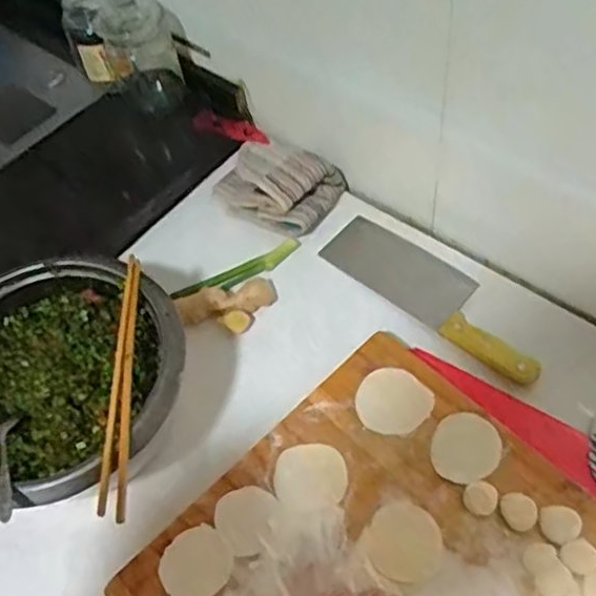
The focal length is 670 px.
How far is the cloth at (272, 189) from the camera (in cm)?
82.0
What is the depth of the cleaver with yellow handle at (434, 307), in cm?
74.0
